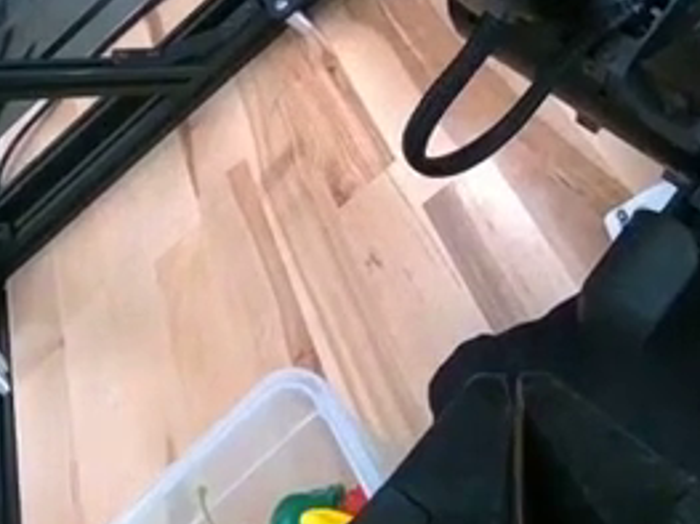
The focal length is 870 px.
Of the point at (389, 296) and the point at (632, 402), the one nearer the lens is the point at (632, 402).
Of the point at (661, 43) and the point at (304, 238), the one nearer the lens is the point at (661, 43).
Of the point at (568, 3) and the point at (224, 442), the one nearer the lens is the point at (568, 3).
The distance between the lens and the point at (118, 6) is 296.1 centimetres.
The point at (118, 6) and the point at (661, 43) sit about 293.4 centimetres from each other.
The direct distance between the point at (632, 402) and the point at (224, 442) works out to 16.1 centimetres.
